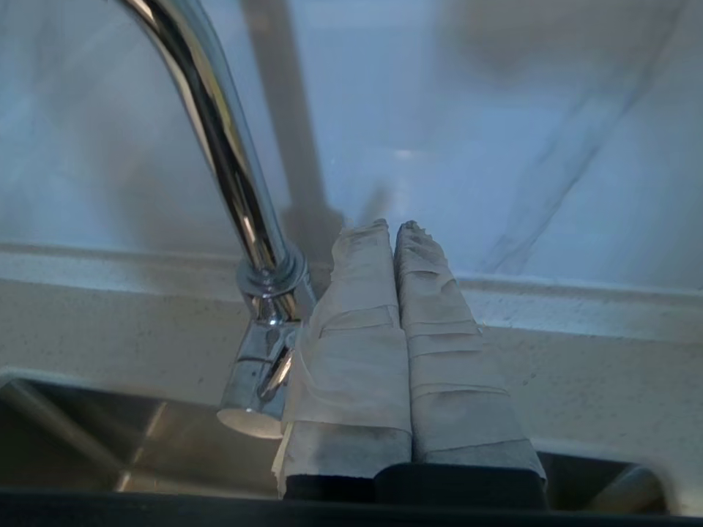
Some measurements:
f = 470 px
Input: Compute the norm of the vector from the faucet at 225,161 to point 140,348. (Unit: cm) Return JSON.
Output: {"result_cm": 22.9}
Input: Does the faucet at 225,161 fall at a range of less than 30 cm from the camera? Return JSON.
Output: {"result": true}
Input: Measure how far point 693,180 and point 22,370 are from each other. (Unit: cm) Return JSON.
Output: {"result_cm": 51.2}
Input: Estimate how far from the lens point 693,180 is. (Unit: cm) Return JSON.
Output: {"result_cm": 27.3}
